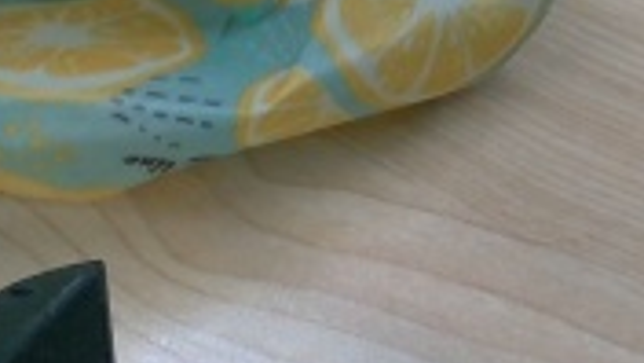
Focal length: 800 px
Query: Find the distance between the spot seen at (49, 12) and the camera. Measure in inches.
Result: 6.5
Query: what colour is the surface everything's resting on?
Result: light tan
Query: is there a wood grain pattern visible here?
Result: yes, there is
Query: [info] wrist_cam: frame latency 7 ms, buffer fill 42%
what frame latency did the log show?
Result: 7 ms
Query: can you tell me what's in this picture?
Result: a shiny teal item printed with citrus slices sits on a pale wood-grain surface, with a dark gripper part poking in at the bottom left.
